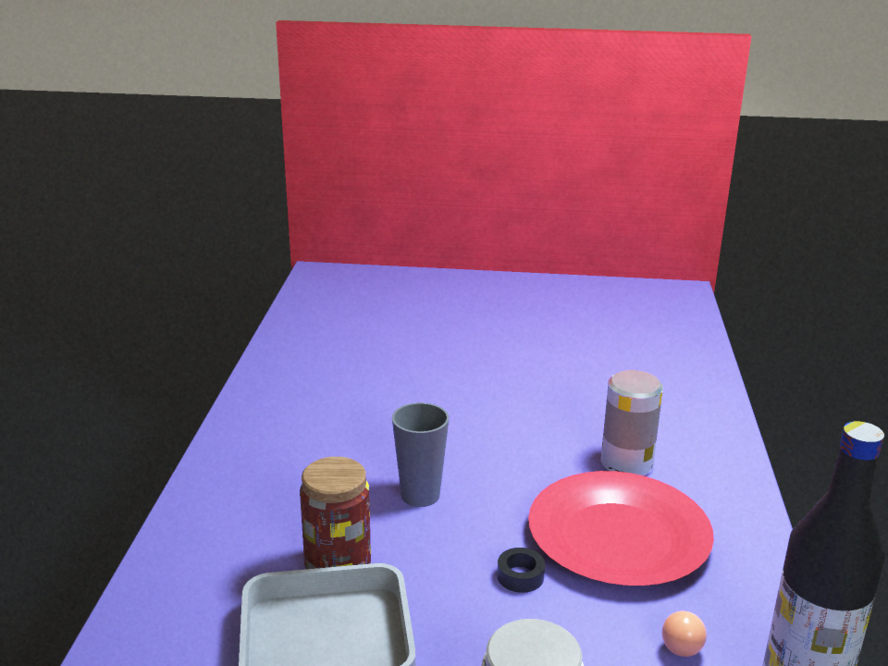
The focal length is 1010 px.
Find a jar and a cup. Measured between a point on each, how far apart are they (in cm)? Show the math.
Jar: pixel (335, 513), depth ≈ 102.7 cm
Cup: pixel (420, 450), depth ≈ 115.3 cm
Offset across the image ≈ 9.7 cm
Depth offset = 115.3 − 102.7 = 12.6 cm
Straight-line distance = √(offset across the image² + depth offset²) = √(9.7² + 12.6²) = 15.9 cm
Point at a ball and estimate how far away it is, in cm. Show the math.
Position in the image: (684, 634)
Edges: (661, 634), (706, 634)
Apparent span = 706 − 661 = 45 px
Actual span ≈ 4.2 cm
Distance = focal length × actual span / apparent span = 1010 × 4.2 / 45 = 94.3 cm
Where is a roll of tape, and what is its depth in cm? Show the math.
Position in the image: (521, 578)
Edges: (498, 570), (544, 570)
Apparent span = 544 − 498 = 46 px
Actual span ≈ 4.9 cm
Distance = focal length × actual span / apparent span = 1010 × 4.9 / 46 = 107.6 cm
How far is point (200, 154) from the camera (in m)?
4.58
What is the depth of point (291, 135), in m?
1.75
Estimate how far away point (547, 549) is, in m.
1.10
